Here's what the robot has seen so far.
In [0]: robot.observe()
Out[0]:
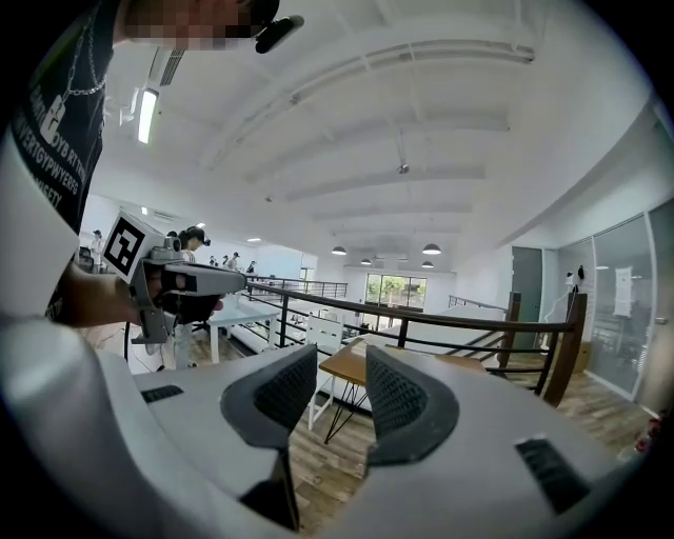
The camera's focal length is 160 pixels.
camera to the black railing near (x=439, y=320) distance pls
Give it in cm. ~112 centimetres.
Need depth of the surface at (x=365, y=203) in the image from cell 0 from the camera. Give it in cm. ~507 centimetres.
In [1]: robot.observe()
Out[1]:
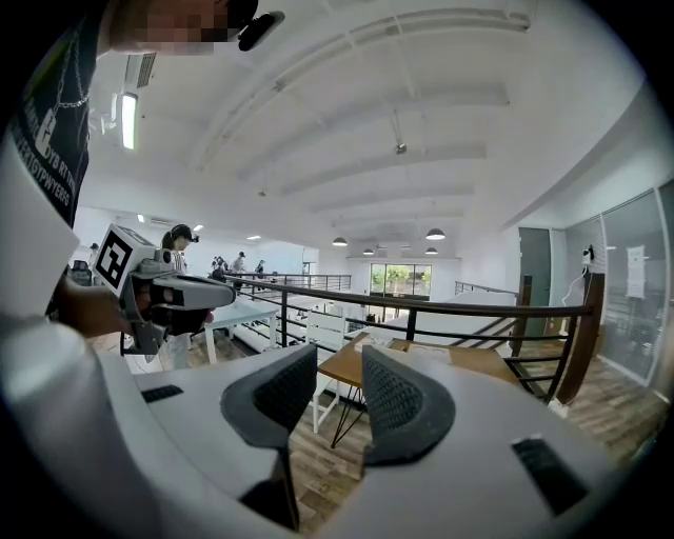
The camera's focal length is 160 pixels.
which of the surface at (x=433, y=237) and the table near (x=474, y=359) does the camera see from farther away The surface at (x=433, y=237).
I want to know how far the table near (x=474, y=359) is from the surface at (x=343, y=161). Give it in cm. ~427 centimetres.
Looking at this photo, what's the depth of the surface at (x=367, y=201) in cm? ~516 centimetres.
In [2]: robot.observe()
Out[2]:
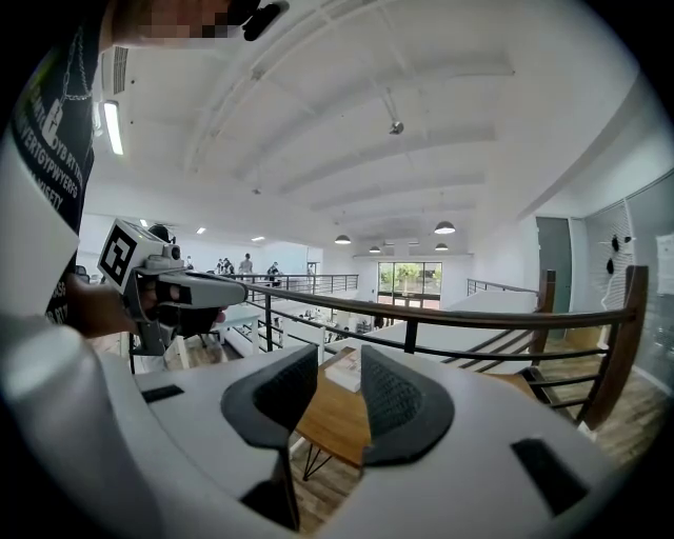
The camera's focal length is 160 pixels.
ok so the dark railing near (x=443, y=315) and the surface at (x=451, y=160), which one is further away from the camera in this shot The surface at (x=451, y=160).
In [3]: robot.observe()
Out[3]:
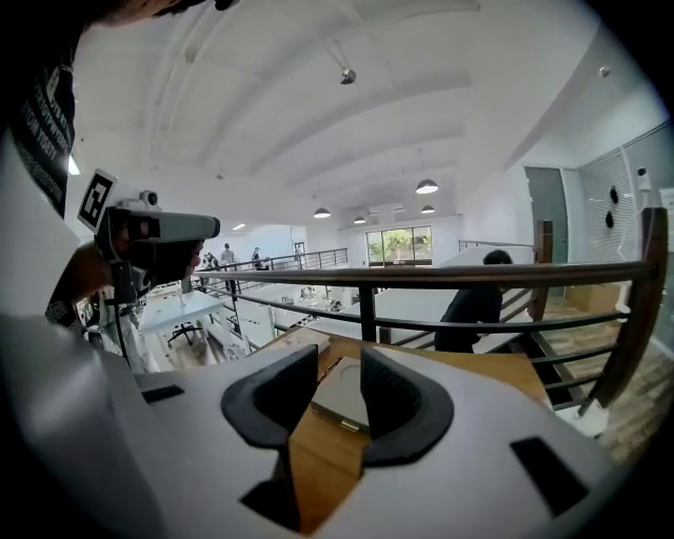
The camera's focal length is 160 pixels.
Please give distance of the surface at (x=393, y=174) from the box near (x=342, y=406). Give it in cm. ~617 centimetres.
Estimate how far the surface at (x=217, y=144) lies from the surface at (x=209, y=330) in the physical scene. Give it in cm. ~387 centimetres.
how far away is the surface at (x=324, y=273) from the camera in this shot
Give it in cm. ~75 centimetres.
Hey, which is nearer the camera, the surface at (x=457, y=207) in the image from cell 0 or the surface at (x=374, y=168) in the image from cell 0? The surface at (x=374, y=168) in the image from cell 0.
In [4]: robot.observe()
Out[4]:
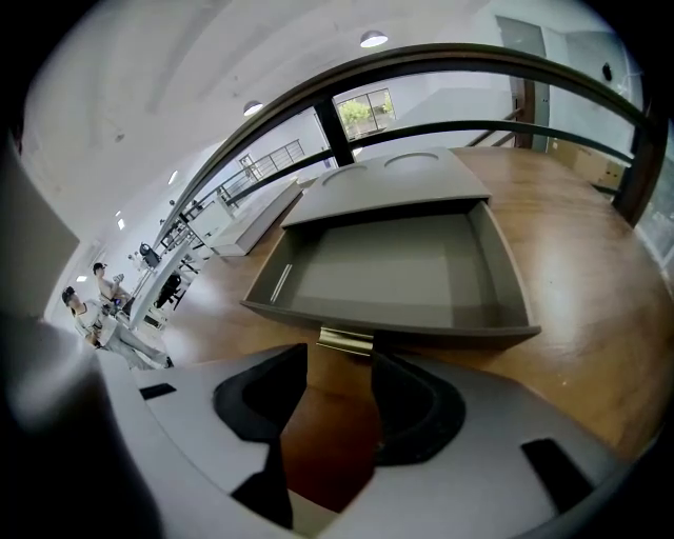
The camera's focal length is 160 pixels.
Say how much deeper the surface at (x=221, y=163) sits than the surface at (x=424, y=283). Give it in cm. ~43 centimetres.
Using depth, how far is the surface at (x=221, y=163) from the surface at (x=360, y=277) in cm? ~83 centimetres.
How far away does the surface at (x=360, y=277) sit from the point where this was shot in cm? ~14 centimetres.
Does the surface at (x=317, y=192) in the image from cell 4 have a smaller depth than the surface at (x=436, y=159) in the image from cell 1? Yes.
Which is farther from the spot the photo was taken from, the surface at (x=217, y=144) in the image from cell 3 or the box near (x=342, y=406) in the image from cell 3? The surface at (x=217, y=144) in the image from cell 3.
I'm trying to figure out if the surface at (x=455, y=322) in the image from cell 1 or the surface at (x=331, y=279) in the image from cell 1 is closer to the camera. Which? The surface at (x=455, y=322) in the image from cell 1.
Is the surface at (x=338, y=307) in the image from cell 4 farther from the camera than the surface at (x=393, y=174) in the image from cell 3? No.
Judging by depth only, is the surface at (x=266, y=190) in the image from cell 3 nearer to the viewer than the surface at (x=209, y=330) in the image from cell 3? No.
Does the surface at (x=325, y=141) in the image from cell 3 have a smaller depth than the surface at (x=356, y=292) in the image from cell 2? Yes.
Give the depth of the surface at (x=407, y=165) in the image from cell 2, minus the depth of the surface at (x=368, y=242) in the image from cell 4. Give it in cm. 317 centimetres.
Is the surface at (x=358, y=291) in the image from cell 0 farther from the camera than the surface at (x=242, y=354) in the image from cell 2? Yes.
